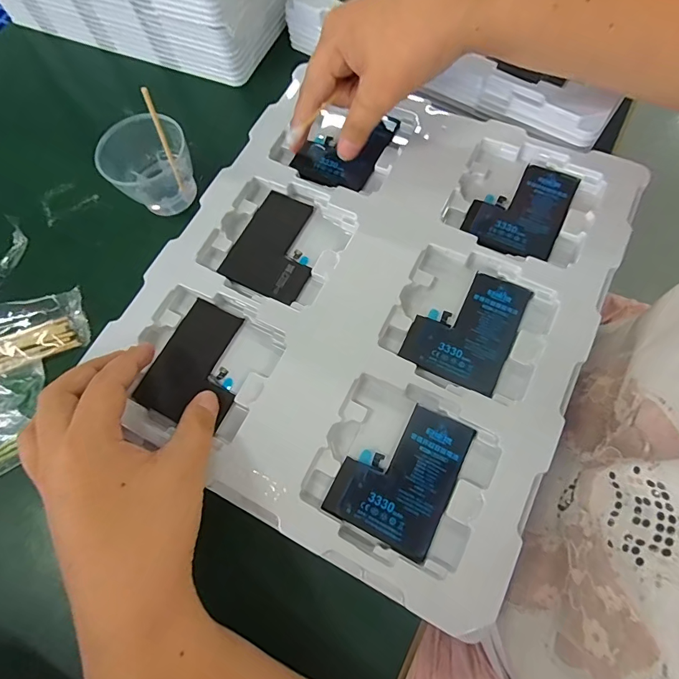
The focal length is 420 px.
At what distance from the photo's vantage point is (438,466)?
0.238 meters

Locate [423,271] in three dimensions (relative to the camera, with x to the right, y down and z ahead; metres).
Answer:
(0.057, -0.046, 0.282)

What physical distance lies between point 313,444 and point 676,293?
23.4 centimetres

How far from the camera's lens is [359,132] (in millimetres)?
291

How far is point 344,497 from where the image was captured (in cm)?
23.7

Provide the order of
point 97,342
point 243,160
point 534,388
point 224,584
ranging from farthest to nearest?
point 243,160 > point 97,342 > point 534,388 > point 224,584

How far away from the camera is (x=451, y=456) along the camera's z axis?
0.239 meters

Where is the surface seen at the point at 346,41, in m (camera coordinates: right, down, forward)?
(0.004, -0.178, 0.250)

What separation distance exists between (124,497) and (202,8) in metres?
0.356

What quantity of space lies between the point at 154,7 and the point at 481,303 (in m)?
0.355

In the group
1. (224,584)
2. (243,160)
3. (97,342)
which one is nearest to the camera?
(224,584)

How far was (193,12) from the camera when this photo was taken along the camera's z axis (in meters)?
0.331

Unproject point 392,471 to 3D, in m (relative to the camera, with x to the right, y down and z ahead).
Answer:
(0.030, 0.076, 0.240)

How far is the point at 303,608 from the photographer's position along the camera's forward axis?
23.0cm

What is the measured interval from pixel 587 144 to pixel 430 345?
0.628ft

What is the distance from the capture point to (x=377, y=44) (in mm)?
245

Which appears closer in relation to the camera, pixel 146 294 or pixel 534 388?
pixel 534 388

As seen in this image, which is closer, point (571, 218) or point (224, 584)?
point (224, 584)

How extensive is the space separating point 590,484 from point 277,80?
0.428m

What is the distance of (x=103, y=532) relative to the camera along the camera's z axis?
0.172m

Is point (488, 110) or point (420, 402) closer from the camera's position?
point (420, 402)

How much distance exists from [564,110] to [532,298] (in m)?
0.138

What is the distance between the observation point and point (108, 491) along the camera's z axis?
180mm
